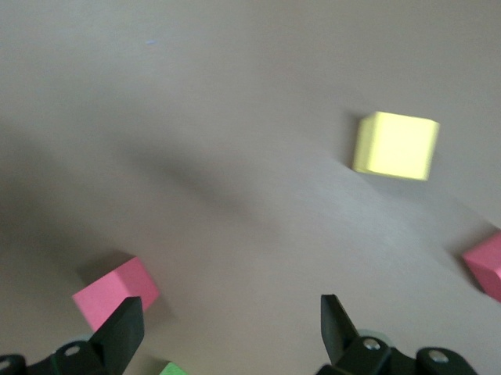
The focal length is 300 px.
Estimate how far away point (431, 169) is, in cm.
37.2
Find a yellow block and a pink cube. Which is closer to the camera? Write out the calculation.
Yellow block: pixel (395, 144), depth: about 31.5 cm
Pink cube: pixel (482, 259), depth: about 35.0 cm
Depths: 31.5 < 35.0
Answer: yellow block
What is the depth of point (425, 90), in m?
0.366
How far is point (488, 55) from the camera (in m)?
0.359
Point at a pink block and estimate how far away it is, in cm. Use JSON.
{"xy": [129, 280], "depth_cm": 35.6}
